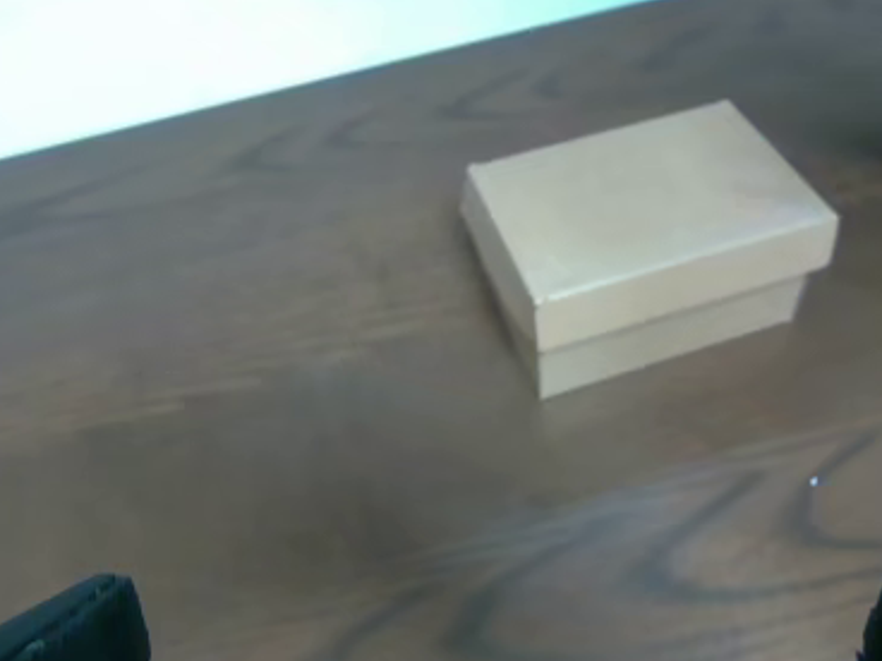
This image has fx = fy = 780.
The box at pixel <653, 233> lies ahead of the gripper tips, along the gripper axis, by 382 mm.
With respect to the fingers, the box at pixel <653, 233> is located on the right.
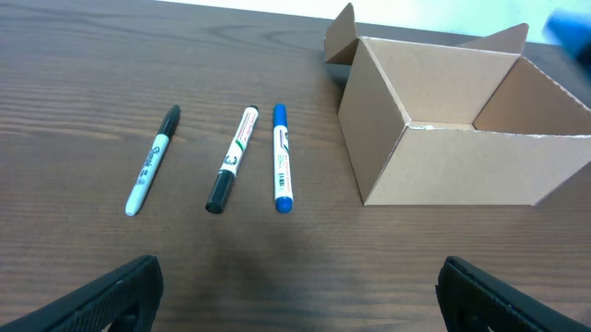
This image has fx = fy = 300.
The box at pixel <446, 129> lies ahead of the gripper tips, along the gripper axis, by 128 mm.
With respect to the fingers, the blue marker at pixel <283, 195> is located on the left.
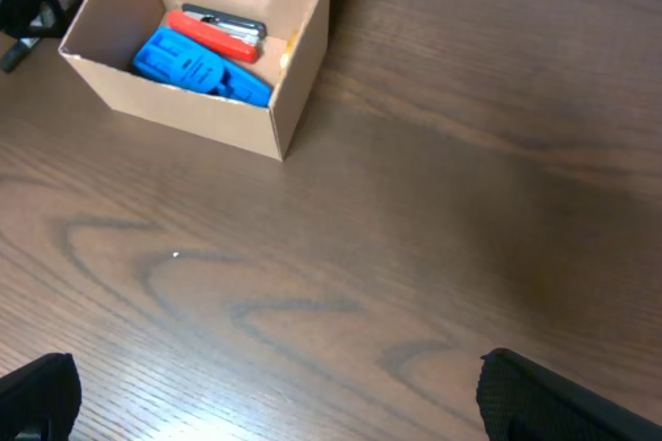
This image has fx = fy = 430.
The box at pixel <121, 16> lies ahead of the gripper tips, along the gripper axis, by 380 mm.
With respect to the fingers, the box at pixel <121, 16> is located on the left.
